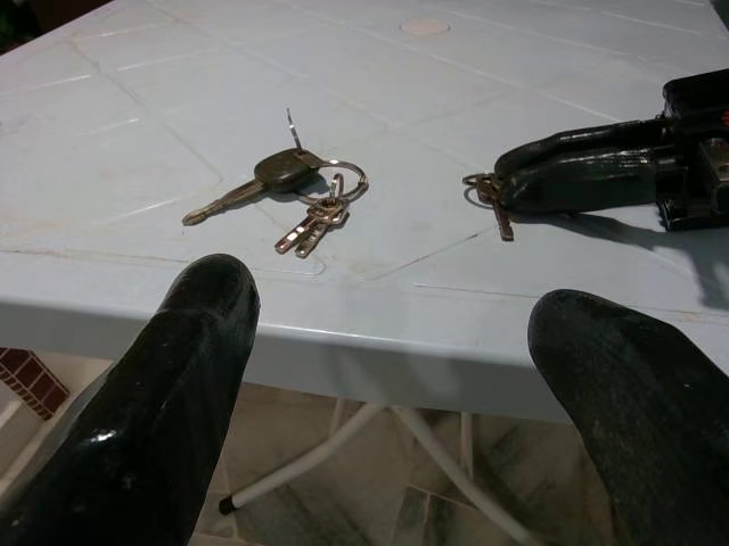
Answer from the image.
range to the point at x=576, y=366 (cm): 8.5
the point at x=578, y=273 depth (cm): 20.5
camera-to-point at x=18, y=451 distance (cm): 86.2
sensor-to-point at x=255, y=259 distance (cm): 21.7
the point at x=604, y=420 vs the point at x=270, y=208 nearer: point at x=604, y=420
